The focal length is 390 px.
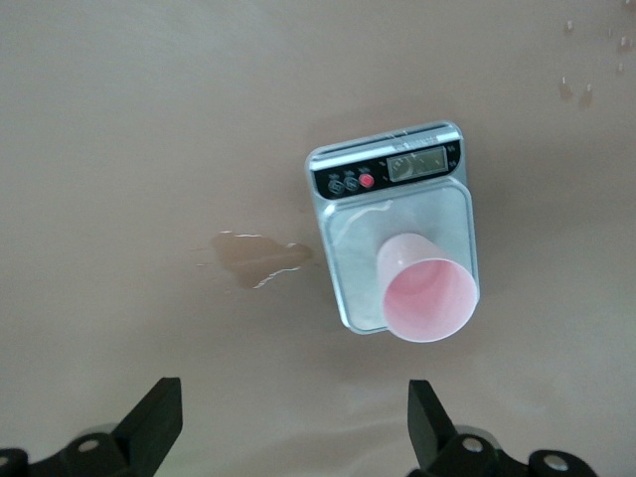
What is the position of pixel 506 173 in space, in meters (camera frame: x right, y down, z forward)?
(0.187, -0.070, 0.387)

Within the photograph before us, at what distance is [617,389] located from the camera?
50.3cm

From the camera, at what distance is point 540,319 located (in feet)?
1.498

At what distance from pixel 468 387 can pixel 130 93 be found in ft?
1.658

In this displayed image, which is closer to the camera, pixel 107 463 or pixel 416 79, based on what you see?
pixel 107 463

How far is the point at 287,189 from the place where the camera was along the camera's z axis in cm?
38.6

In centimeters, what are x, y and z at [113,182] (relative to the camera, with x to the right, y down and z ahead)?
(-20.4, -6.0, 37.7)

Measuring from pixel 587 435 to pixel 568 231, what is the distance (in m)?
0.324

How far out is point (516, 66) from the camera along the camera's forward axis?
13.74 inches

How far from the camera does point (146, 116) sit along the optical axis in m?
0.355

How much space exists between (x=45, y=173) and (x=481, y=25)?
1.406ft

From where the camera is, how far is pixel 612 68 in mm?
353

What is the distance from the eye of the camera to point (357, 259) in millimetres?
379

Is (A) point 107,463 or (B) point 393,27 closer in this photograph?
(A) point 107,463

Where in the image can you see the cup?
(427, 299)

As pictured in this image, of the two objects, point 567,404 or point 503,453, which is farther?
point 567,404

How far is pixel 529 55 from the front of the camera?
1.134ft

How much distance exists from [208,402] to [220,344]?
0.303 ft
